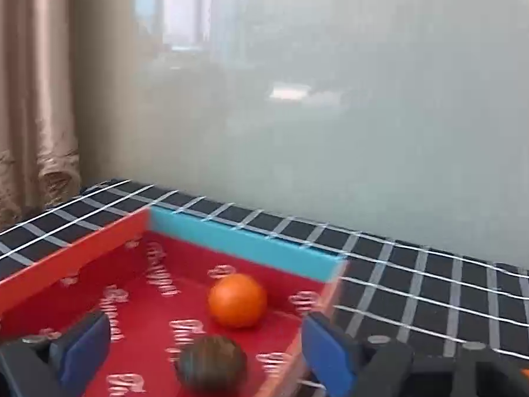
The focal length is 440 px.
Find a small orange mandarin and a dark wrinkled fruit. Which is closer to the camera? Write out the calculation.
Small orange mandarin: at (235, 300), depth ~ 28.2 cm
Dark wrinkled fruit: at (212, 364), depth ~ 22.5 cm
Compare the depths: 22.5 < 28.2
Closer to the camera: dark wrinkled fruit
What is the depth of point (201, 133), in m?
0.56
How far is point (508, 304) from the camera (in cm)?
31.3
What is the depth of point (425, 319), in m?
0.30
